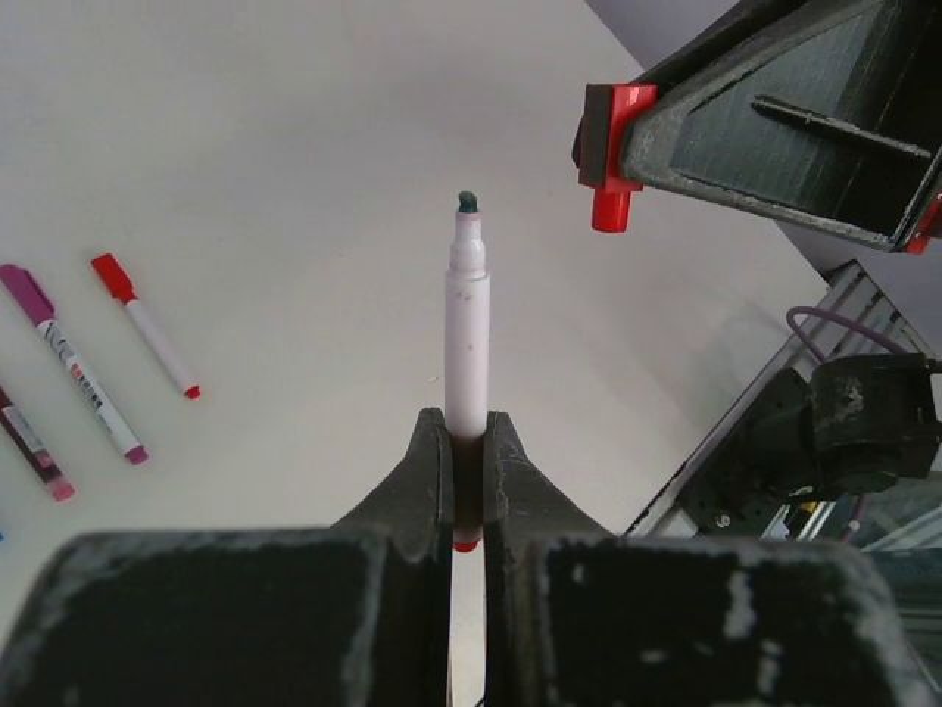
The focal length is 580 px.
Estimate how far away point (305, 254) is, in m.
0.412
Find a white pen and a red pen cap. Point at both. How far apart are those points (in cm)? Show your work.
White pen: at (465, 279), depth ≈ 10.8 cm
Red pen cap: at (106, 264), depth ≈ 35.1 cm
Gap in the image plane ≈ 23.0 cm
Depth gap = 35.1 - 10.8 = 24.3 cm
Distance = √(gap in the image plane² + depth gap²) = √(23.0² + 24.3²) = 33.5 cm
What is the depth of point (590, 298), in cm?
49.6
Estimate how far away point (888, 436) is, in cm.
36.4
